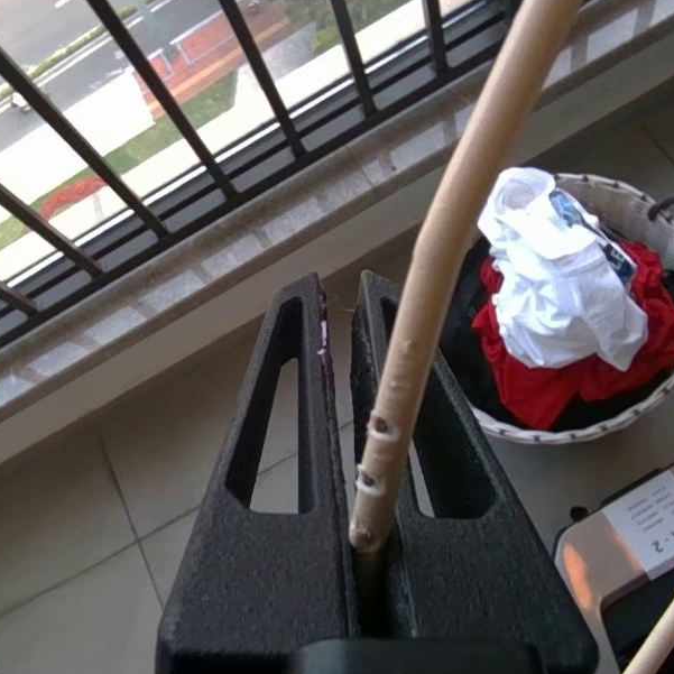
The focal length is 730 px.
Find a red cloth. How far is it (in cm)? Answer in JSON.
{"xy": [534, 389], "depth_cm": 97.5}
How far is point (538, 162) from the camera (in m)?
1.35
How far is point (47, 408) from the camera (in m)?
1.35
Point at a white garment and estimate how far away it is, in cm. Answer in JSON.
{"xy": [569, 314], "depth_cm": 84.7}
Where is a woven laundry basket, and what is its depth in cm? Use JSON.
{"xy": [638, 219], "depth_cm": 99.0}
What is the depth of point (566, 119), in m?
1.27
